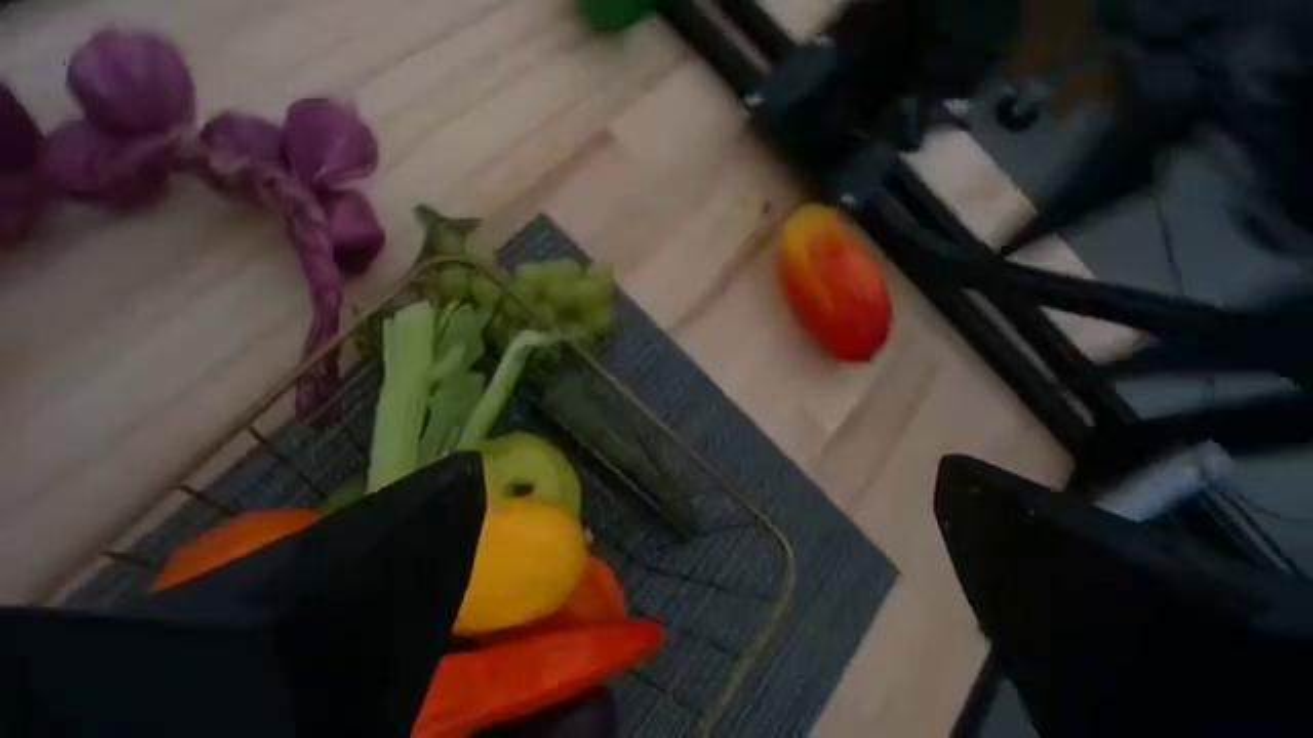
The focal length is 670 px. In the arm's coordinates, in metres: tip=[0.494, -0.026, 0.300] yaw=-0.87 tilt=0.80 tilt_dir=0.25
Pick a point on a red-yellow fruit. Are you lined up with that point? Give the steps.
Red-yellow fruit: at (833, 281)
Spot straight below the gripper: (500, 568)
Offset right in the image ≈ 0.224 m
Offset up in the image ≈ 0.204 m
Image right, in the arm's axes = (cos(yaw), sin(yaw)) = (cos(-0.87), sin(-0.87)) = (0.645, -0.764)
Image up, in the arm's axes = (-sin(yaw), cos(yaw)) = (0.764, 0.645)
Move = offset right × image right + offset up × image up = 0.224 × (0.645, -0.764) + 0.204 × (0.764, 0.645) = (0.300, -0.040) m
New position = tip + move = (0.494, -0.026) + (0.300, -0.040) = (0.794, -0.066) m
Length of the move = √(0.300² + (-0.040)²) = 0.303 m
Lined up (within 0.02 m)? 0.303 ≥ 0.02, so no
